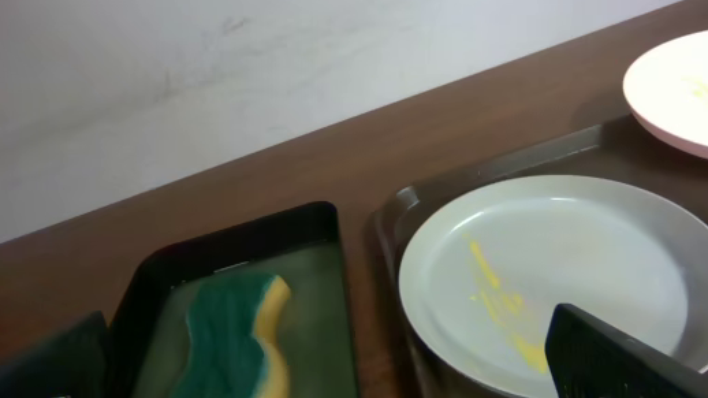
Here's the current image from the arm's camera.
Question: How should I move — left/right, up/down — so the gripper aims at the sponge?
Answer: 5.8 cm left and 15.3 cm down

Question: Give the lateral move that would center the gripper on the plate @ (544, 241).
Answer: 15.3 cm right

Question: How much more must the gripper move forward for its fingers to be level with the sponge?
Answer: 10.7 cm

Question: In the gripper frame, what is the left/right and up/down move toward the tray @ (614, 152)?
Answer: 24.2 cm right and 7.7 cm down

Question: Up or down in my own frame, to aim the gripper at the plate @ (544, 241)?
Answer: down

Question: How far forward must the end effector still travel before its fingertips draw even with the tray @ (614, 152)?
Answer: 27.8 cm

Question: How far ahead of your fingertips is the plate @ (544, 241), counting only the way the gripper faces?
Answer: 19.4 cm

